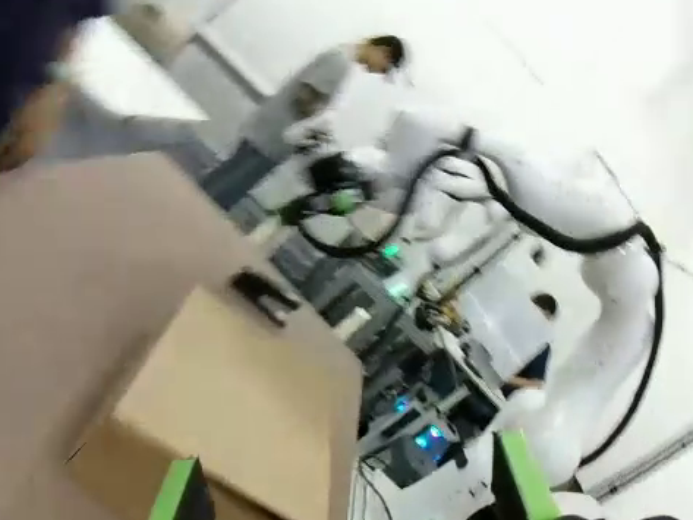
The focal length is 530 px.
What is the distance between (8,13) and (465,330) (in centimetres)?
266.7

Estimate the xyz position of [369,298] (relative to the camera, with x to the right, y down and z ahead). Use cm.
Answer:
(11.5, 18.6, 259.5)

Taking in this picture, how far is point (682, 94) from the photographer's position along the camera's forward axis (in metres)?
3.552

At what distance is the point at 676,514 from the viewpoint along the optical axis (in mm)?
2167

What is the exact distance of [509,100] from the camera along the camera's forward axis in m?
3.811

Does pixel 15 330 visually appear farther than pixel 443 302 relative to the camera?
No

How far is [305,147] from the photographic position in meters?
0.806

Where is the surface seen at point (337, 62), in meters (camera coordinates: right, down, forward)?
(-0.038, -0.901, 2.309)

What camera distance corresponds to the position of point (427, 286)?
3004 millimetres

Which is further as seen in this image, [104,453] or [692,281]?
[692,281]

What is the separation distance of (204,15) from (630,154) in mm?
3555

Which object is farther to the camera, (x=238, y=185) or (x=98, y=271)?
(x=238, y=185)

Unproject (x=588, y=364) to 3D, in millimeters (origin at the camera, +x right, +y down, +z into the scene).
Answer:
(401, 166, 806)

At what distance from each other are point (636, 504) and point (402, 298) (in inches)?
69.49

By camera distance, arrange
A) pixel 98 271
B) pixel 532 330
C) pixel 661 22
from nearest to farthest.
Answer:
pixel 98 271 < pixel 532 330 < pixel 661 22

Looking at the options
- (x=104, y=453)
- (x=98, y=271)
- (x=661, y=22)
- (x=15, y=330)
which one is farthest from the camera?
(x=661, y=22)

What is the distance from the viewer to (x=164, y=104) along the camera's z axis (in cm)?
122.8

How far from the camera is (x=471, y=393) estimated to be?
8.666 feet

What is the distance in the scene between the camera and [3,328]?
38.0cm

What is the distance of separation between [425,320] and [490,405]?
23.68 inches

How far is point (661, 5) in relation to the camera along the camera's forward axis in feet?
11.027

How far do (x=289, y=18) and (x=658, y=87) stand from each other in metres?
2.940

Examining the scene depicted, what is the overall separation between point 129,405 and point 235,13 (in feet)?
13.456
